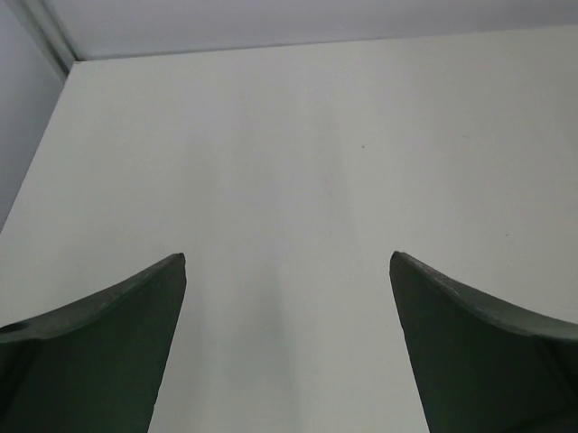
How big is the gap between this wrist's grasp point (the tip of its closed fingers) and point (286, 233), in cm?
15.3

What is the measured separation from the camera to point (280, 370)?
0.246m

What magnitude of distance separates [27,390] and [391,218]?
28.0 centimetres

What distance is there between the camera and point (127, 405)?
9.7cm

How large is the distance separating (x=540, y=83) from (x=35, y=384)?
495mm

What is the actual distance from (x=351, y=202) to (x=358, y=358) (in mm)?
132

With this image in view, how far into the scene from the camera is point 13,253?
0.302 meters

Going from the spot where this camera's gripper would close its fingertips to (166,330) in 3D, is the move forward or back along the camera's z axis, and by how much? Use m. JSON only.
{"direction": "back", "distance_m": 0.023}

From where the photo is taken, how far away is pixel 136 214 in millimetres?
318

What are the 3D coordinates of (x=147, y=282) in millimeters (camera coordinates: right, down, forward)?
(-46, 20, 111)

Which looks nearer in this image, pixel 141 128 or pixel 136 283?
pixel 136 283

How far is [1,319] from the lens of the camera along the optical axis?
0.272 m

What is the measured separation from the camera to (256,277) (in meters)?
0.282

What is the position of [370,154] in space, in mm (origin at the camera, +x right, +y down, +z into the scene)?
(77, -63, 344)

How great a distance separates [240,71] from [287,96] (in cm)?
7.2

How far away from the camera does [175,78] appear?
418mm

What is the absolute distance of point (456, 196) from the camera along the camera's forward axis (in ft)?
1.036

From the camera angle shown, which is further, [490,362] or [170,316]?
[170,316]

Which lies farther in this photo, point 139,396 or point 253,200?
point 253,200

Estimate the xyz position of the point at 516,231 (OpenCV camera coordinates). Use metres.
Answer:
(0.189, 0.010, 0.295)

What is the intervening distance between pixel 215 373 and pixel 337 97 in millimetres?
300

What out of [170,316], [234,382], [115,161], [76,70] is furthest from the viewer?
[76,70]

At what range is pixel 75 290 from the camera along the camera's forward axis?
0.283 metres

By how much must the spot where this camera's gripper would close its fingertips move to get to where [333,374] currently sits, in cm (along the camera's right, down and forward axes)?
(3.1, 9.0, 9.4)

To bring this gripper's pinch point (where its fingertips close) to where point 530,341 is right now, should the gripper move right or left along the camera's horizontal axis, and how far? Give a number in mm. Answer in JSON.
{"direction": "right", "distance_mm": 45}

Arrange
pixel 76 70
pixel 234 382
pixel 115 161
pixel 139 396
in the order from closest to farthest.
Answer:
pixel 139 396, pixel 234 382, pixel 115 161, pixel 76 70

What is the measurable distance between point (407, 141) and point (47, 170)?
0.362 meters
